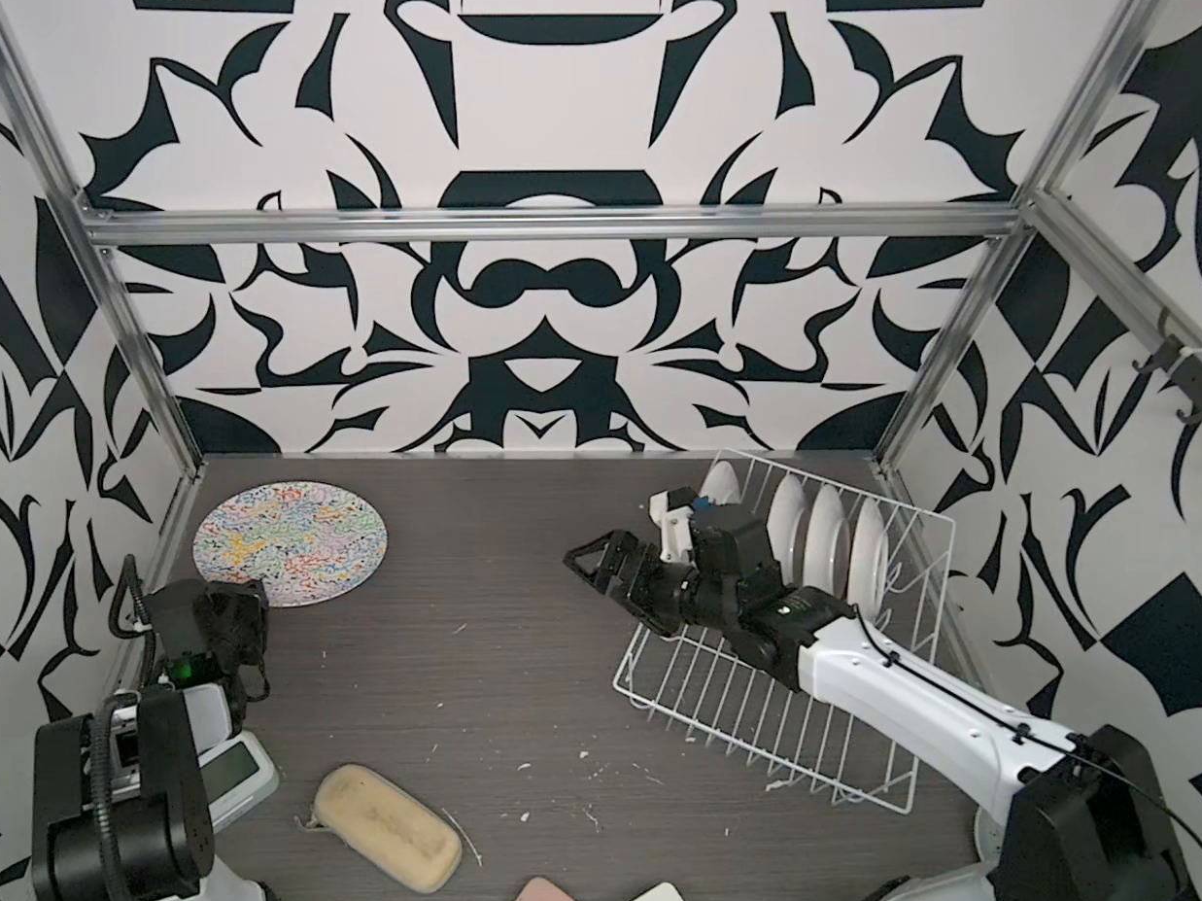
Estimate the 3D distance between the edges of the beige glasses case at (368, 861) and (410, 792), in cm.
8.2
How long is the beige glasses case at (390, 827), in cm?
18.6
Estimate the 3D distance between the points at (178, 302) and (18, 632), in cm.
49.9
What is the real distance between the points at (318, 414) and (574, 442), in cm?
43.8
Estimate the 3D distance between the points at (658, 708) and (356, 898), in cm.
39.7
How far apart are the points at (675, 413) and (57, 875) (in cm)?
104.9
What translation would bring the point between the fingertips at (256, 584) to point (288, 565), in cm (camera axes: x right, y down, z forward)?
3.1, -2.4, 3.6
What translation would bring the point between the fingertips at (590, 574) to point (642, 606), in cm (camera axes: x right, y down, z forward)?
4.3, 2.7, -9.2
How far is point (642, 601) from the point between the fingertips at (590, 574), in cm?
10.6
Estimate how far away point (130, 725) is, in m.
0.52
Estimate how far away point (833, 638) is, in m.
0.59
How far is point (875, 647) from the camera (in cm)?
56.5
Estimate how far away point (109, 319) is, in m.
1.04
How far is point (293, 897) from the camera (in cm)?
83.1
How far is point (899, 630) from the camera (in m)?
0.95
